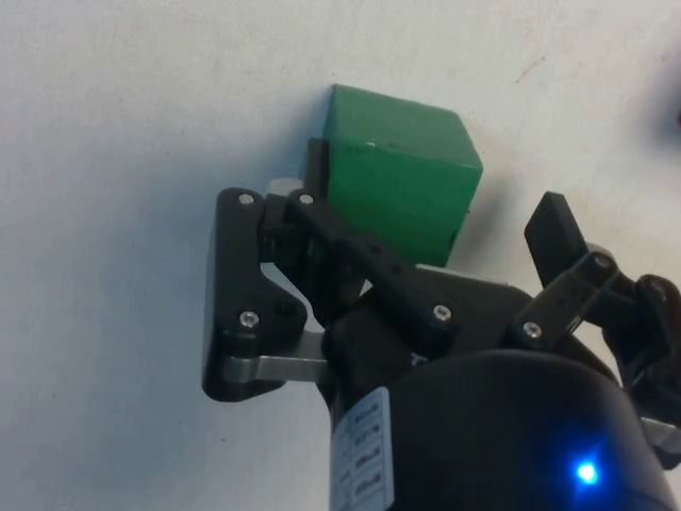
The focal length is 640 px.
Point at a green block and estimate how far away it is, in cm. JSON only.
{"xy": [405, 167], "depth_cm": 20.9}
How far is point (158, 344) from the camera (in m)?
0.32
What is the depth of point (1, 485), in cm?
37.1
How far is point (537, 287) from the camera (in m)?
0.31
